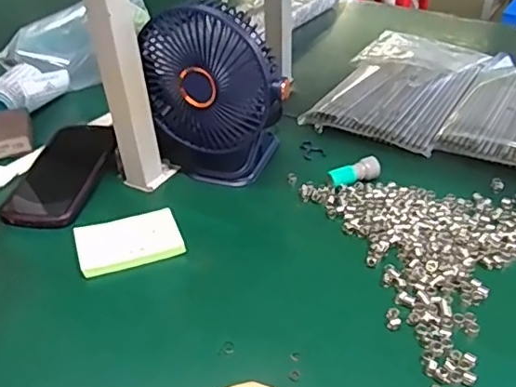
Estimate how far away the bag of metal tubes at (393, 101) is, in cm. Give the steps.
Endpoints: (298, 123), (512, 64)
Real span ≈ 33.2 cm
Apparent span = √((512 − 298)² + (123 − 64)²) = 222 px
Focal length ≈ 540 px
Distance from the camera = focal length × real span / apparent span = 540 × 33.2 / 222 = 80.8 cm
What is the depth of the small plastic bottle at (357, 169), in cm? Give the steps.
Endpoints: (331, 183), (380, 164)
Real span ≈ 5.9 cm
Apparent span = √((380 − 331)² + (183 − 164)²) = 53 px
Distance from the camera = focal length × real span / apparent span = 540 × 5.9 / 53 = 60.1 cm
